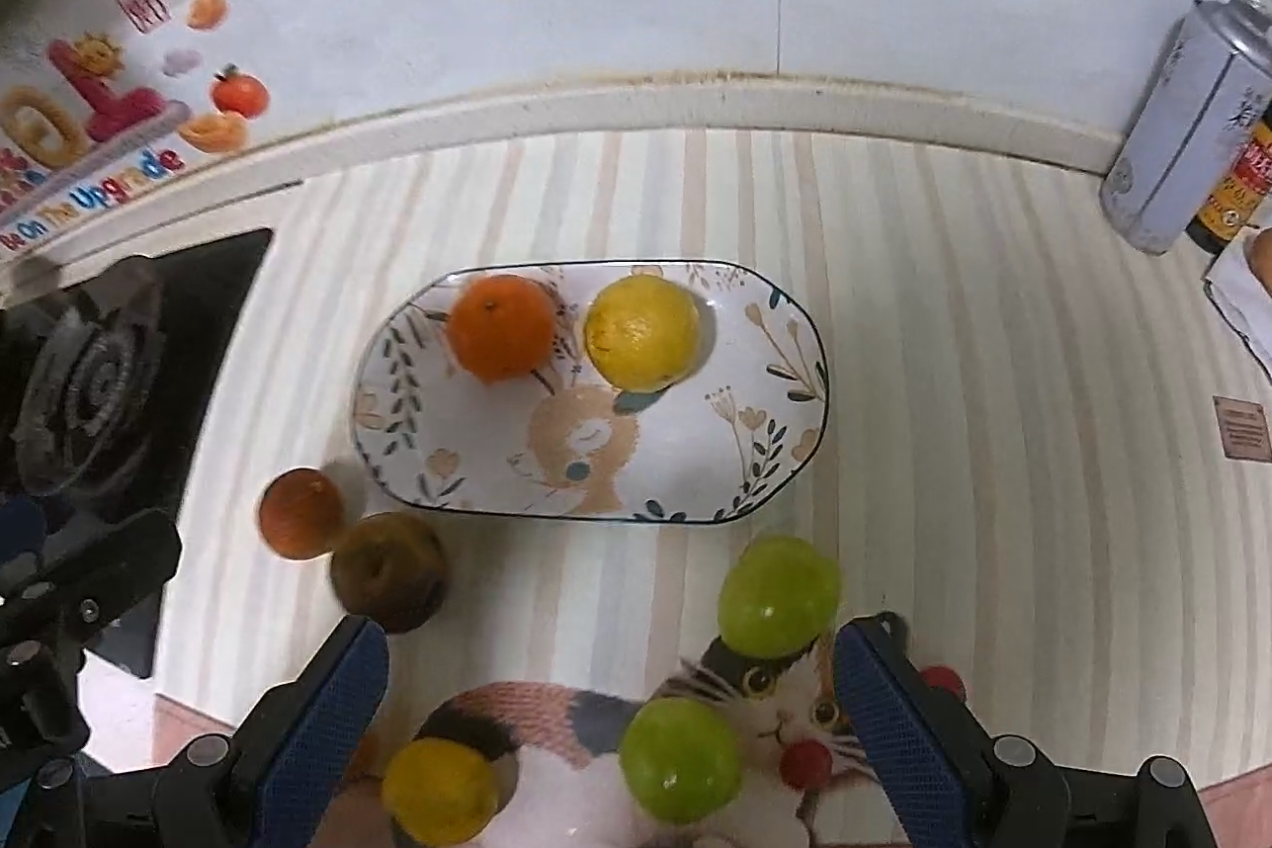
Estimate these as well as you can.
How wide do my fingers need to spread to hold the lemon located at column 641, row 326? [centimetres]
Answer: 5.9
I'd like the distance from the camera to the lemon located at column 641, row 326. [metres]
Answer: 0.301
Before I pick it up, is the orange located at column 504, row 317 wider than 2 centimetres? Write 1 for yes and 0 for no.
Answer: 1
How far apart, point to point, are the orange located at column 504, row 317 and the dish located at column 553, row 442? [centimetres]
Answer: 7.5
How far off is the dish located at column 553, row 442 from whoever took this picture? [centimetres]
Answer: 34.5
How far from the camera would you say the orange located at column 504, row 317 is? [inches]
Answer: 12.8
